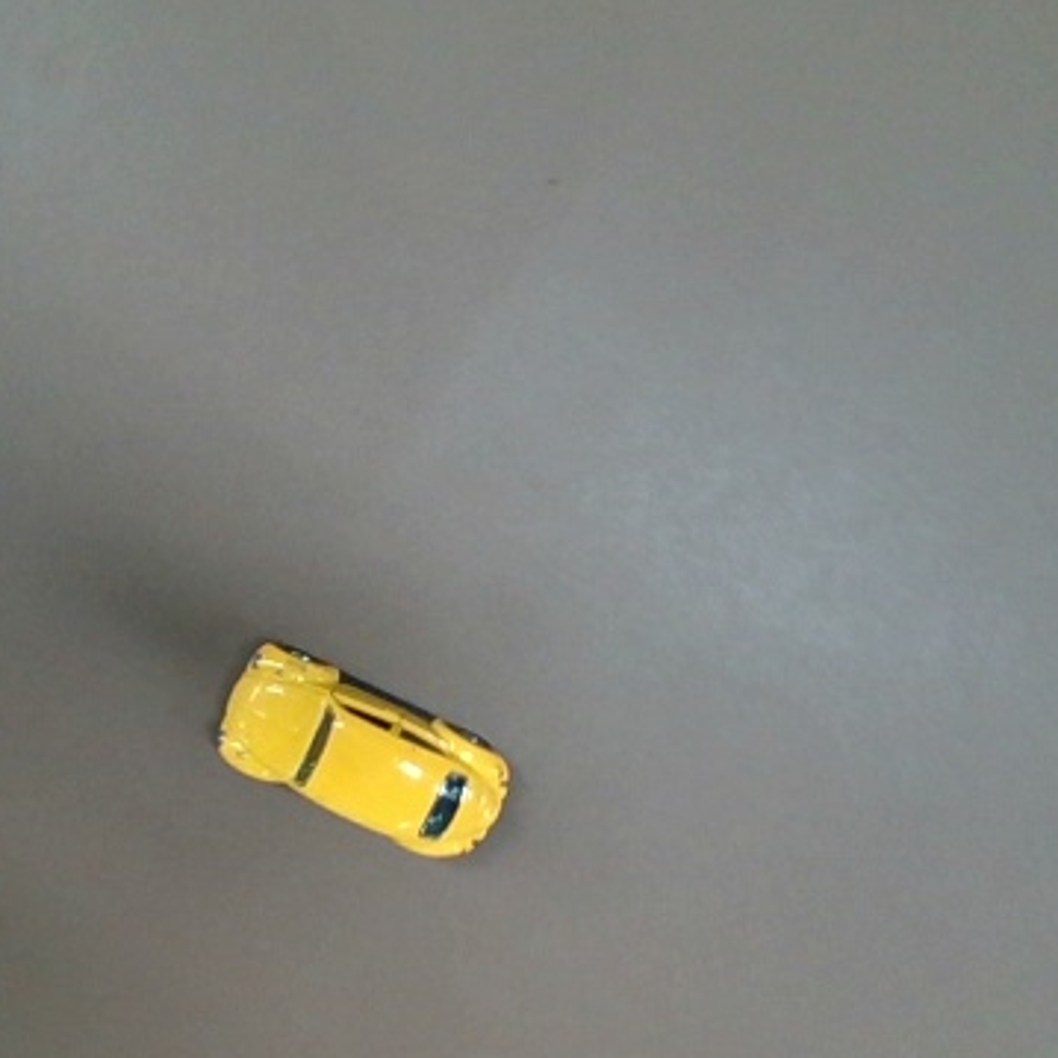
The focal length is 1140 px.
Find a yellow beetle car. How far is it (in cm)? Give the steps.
Pixel: (390, 767)
Endpoints: (231, 693), (496, 815)
Size in the image = √((496 − 231)² + (815 − 693)²) = 292 px
Real size ≈ 10.2 cm
Distance from the camera = focal length × real size ÷ size in the image = 1140 × 10.2 ÷ 292 = 39.8 cm
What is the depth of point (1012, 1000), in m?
0.439
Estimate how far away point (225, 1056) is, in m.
0.448
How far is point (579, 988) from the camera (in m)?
0.442
